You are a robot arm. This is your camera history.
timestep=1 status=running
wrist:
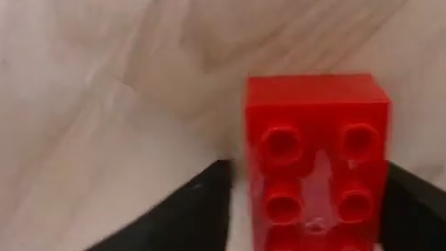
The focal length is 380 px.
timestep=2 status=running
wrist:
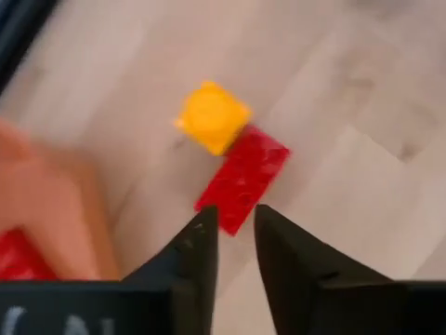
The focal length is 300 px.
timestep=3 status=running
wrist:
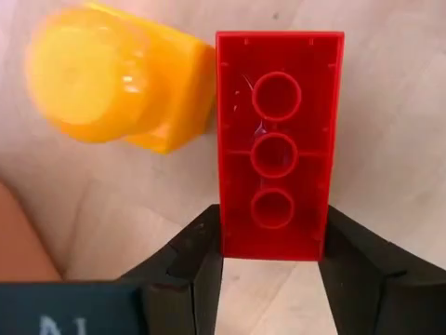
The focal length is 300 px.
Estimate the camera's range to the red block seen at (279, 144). Approx. 81 millimetres
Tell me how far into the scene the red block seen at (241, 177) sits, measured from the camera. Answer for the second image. Approx. 170 millimetres
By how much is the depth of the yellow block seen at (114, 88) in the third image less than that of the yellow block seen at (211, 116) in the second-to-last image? 85 millimetres
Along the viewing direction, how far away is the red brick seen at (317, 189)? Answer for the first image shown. Approx. 84 millimetres
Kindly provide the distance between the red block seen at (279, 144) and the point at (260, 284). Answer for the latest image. Approx. 68 millimetres
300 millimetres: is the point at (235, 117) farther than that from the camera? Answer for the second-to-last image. No
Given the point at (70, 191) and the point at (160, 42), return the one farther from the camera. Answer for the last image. The point at (70, 191)
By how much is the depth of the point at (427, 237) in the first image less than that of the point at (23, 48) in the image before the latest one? 124 millimetres
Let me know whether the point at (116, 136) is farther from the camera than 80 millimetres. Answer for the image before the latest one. Yes
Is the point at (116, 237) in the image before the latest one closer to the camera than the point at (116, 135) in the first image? No
